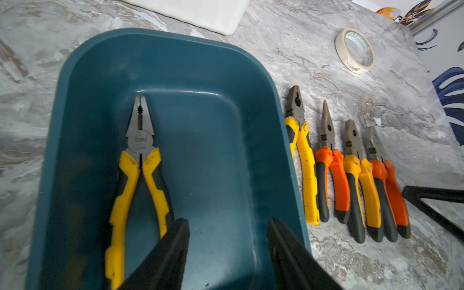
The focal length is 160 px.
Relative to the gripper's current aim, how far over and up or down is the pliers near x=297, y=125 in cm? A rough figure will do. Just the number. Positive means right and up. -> 9, 0
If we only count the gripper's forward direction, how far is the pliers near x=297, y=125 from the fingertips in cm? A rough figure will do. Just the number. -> 14
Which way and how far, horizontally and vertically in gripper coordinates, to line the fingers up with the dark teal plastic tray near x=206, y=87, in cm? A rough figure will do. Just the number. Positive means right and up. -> -3, 5
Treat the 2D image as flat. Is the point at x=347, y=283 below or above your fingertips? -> below
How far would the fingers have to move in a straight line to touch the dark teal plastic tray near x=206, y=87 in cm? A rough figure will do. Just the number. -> 14
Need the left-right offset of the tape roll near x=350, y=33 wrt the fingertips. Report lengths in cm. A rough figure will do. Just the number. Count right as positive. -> 26
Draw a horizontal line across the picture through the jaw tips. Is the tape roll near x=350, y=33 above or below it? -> above
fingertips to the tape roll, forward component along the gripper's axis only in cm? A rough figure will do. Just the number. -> 34
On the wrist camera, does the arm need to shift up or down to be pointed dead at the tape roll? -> up
